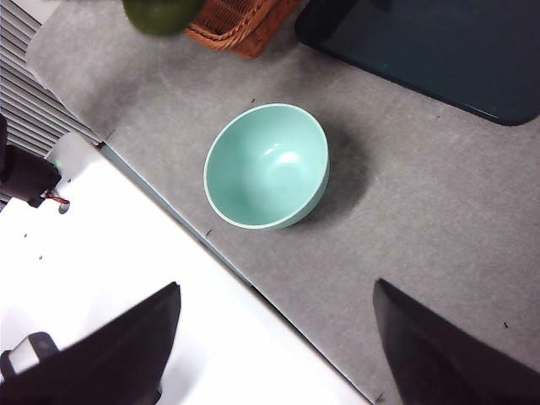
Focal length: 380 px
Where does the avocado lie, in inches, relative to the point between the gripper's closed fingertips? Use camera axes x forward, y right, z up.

(4.1, -2.8, 5.5)

